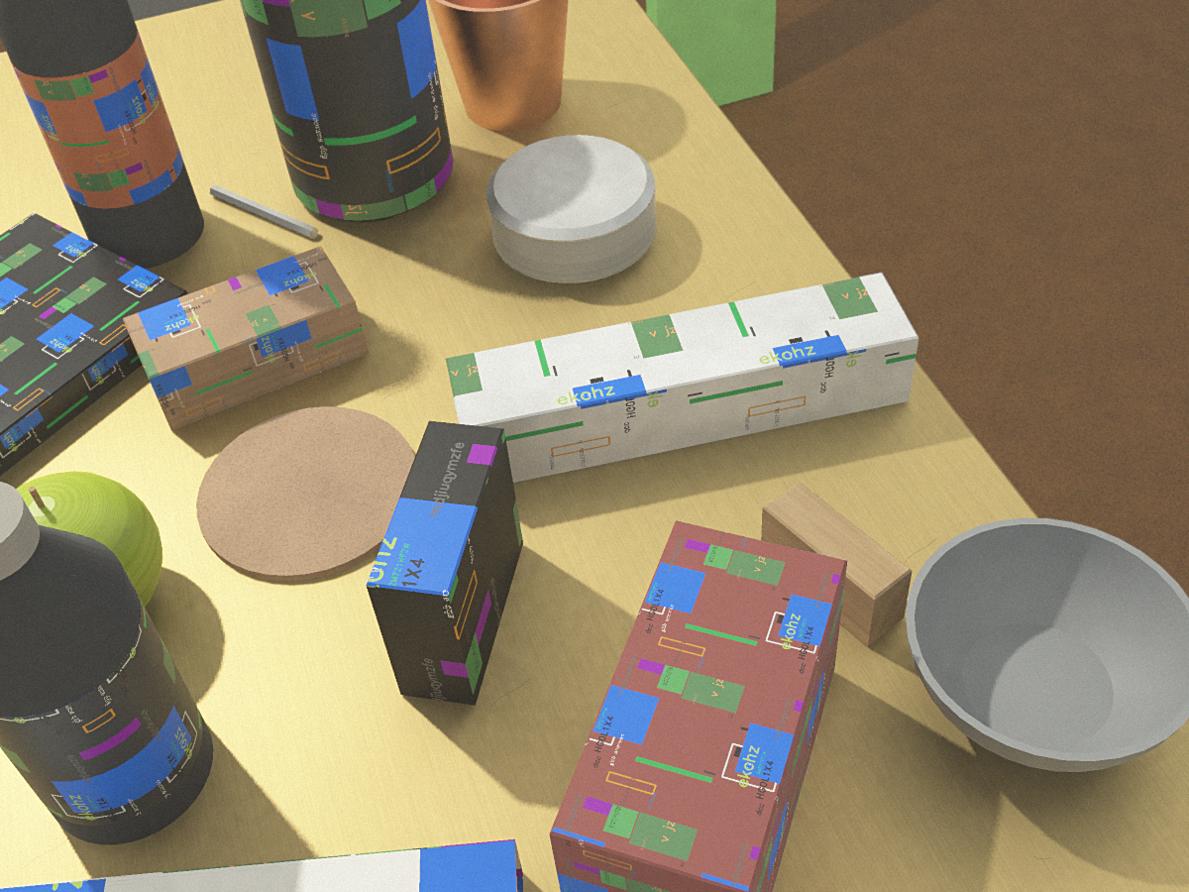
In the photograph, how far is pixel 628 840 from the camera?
40.0cm

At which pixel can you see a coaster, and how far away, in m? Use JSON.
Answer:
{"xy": [303, 493], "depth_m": 0.589}

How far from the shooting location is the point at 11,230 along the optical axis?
0.705m

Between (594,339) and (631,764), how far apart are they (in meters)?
0.226

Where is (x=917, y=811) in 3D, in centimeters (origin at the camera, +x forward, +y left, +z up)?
(47.5, -11.3, -12.8)

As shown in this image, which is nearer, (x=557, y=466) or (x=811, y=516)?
(x=811, y=516)

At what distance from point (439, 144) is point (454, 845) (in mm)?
394

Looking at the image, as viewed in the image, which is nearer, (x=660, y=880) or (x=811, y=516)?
(x=660, y=880)

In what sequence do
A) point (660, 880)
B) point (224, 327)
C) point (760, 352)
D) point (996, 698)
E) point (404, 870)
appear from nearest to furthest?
point (660, 880)
point (404, 870)
point (996, 698)
point (760, 352)
point (224, 327)

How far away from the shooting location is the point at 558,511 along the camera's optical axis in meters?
0.578

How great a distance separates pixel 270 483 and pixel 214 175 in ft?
0.805

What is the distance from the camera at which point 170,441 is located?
62.1 centimetres

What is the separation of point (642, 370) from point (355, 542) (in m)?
0.141

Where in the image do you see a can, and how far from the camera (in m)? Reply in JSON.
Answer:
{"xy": [573, 209], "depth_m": 0.661}

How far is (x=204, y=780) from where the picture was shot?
0.500m

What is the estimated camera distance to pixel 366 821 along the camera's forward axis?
48.6cm

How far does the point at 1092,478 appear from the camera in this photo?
5.548 ft

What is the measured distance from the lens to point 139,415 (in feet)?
2.080

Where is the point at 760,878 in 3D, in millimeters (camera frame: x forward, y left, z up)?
(406, -50, -130)
